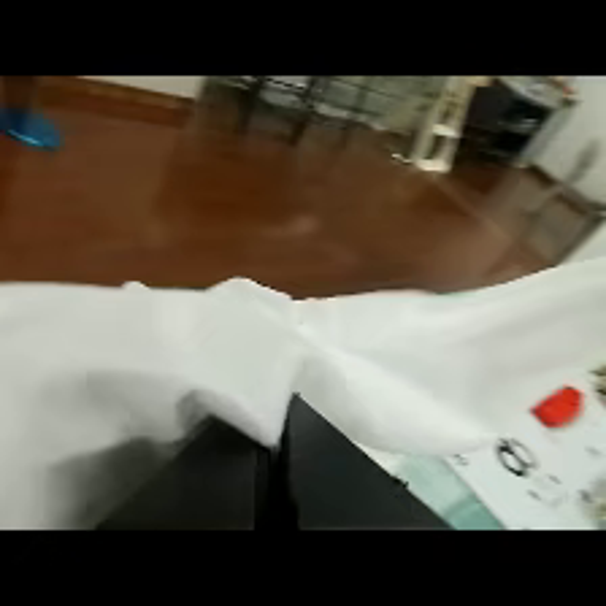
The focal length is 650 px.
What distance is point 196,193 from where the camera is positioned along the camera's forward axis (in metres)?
1.286

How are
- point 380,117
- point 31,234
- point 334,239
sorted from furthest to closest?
point 380,117
point 334,239
point 31,234

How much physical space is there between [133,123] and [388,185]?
2.875 feet

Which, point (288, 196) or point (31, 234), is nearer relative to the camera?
point (31, 234)

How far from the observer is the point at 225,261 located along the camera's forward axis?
1.157 m

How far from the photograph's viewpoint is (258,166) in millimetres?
1548

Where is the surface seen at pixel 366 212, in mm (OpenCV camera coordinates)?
(220, -265, 1702)

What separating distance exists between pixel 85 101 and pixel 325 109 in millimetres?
1046

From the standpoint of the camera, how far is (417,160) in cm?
234.8

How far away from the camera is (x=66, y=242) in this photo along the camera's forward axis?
3.134ft

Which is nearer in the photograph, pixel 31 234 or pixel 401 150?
pixel 31 234

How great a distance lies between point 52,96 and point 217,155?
372 millimetres

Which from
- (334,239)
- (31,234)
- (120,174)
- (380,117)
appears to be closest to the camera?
(31,234)

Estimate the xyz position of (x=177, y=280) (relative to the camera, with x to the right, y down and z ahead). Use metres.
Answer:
(-0.168, -0.053, 1.036)

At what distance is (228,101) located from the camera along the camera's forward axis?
5.782 ft

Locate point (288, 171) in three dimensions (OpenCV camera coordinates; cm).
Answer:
(1.4, -35.4, 162.4)

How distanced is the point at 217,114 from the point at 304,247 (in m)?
0.506

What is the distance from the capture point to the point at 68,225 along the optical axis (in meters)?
0.987

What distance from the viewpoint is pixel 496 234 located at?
2.202 meters

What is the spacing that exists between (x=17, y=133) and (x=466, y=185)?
1.817 meters

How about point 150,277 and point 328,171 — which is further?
point 328,171

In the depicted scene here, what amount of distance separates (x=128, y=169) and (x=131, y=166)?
17 mm

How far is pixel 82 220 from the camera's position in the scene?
39.95 inches
